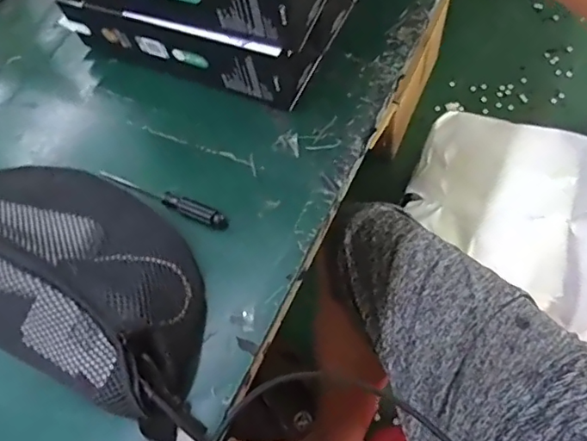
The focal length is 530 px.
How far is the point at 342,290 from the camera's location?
65.1 cm

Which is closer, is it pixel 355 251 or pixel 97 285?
pixel 97 285

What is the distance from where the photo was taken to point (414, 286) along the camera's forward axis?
589 mm

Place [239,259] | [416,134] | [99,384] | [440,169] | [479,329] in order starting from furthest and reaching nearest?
[416,134] > [440,169] > [479,329] > [239,259] > [99,384]

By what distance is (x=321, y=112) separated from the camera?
486 mm

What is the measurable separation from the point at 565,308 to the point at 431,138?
0.44 metres

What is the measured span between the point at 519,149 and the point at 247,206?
2.681 feet

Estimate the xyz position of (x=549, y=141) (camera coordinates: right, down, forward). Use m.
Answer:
(0.516, -0.159, 1.067)

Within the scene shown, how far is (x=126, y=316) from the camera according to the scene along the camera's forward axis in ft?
1.15

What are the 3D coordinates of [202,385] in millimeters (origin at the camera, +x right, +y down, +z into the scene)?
(-66, 120, 384)

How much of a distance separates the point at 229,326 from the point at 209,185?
0.421 feet

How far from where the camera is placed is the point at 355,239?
64.0 cm

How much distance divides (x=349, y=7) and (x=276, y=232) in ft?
0.84

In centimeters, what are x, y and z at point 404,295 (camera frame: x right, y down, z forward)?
(12.4, 8.3, 59.3)

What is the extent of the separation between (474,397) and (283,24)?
1.286 feet

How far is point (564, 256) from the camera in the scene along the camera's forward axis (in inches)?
37.30

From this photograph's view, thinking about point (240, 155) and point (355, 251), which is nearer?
point (240, 155)

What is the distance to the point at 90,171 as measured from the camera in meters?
0.47

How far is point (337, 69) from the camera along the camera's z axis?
50.7cm

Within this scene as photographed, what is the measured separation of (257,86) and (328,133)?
76mm

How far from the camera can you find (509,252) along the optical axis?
96.5cm

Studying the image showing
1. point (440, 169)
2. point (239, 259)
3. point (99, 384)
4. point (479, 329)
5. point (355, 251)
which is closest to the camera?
point (99, 384)

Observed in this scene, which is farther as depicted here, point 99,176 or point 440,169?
point 440,169
